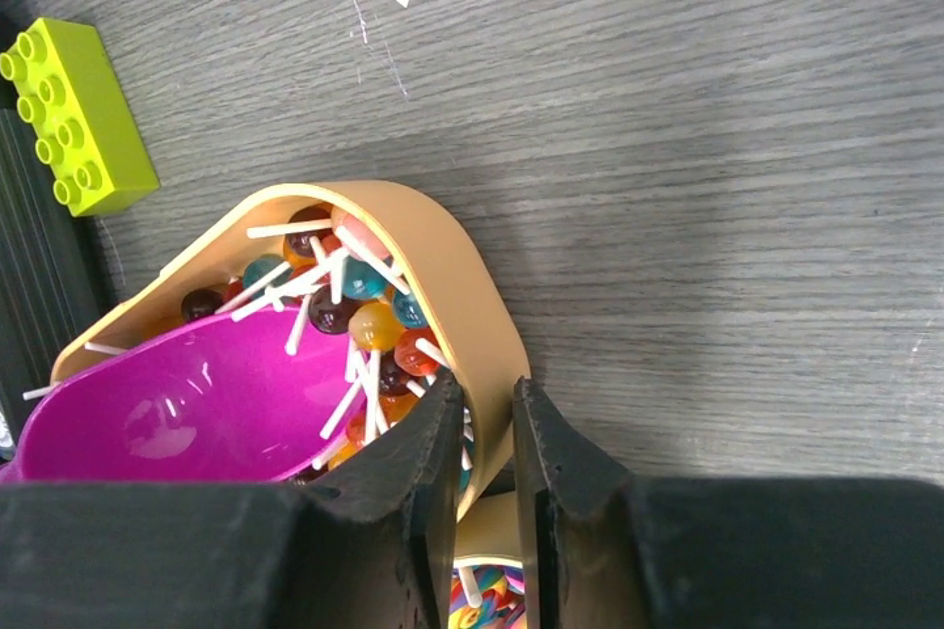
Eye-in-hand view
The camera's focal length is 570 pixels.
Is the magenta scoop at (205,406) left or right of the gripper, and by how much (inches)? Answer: Measured left/right from the fingertips, the magenta scoop at (205,406) sits 3.9 inches to the left.
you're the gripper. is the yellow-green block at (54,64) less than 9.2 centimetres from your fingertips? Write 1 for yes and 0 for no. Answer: 0
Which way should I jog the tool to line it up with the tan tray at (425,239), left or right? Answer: In the photo, the tan tray at (425,239) is found to the left of the gripper.
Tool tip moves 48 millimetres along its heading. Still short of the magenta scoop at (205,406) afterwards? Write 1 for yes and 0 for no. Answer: 0
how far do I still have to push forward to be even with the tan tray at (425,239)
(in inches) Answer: The approach-axis offset between the TCP and the tan tray at (425,239) is 0.9 inches.
